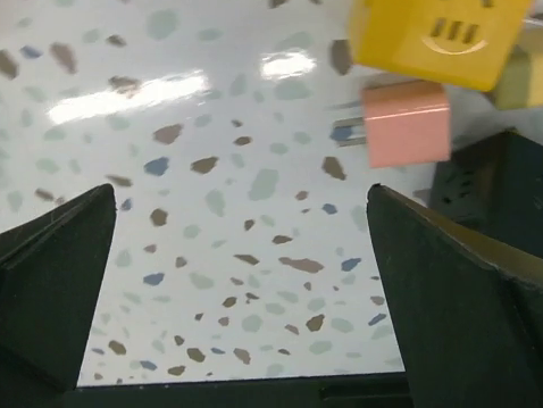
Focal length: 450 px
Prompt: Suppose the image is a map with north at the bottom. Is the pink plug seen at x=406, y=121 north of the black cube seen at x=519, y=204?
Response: No.

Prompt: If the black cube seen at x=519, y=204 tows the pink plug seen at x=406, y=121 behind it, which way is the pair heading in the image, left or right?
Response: Right.

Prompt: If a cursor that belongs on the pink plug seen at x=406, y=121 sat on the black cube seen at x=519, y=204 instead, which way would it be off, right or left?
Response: Right.

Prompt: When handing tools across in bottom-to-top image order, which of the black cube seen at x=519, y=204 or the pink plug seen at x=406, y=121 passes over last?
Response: The pink plug.

